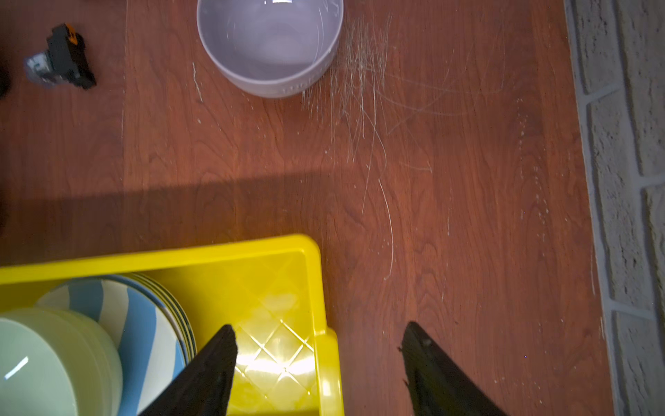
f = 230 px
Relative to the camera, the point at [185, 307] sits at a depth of 28 cm.
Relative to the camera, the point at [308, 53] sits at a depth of 31 cm.
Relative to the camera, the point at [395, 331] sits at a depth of 28 cm.
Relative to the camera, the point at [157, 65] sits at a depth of 32 cm.
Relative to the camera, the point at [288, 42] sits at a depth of 31 cm.
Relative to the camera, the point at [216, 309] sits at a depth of 28 cm.
